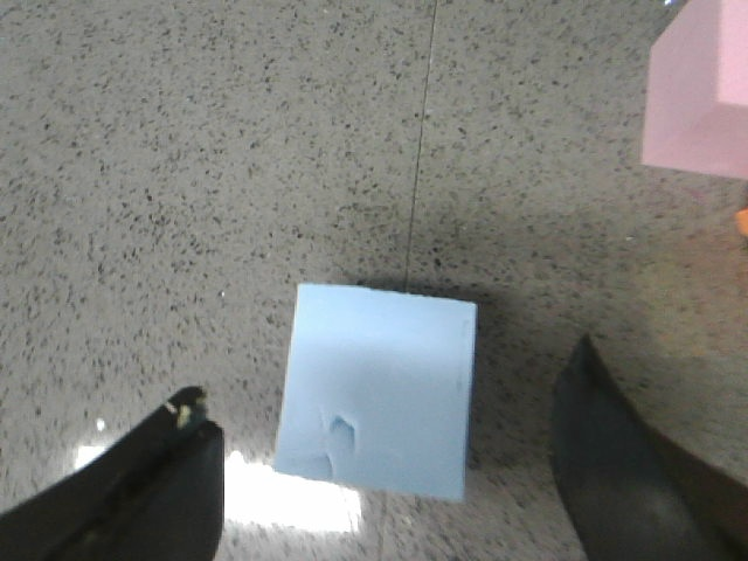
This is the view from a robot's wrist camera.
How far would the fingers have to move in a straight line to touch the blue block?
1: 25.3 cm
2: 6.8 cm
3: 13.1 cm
2
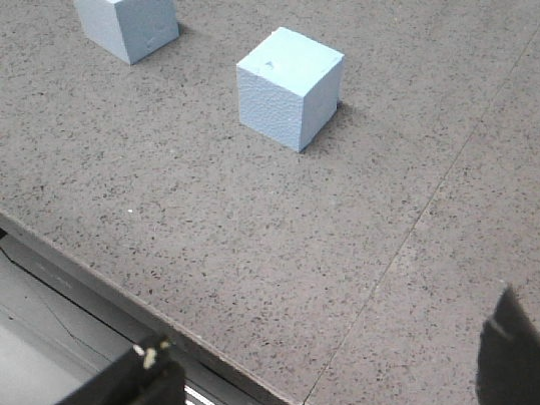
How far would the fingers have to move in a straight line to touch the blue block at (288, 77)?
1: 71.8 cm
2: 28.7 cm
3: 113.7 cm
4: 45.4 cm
2
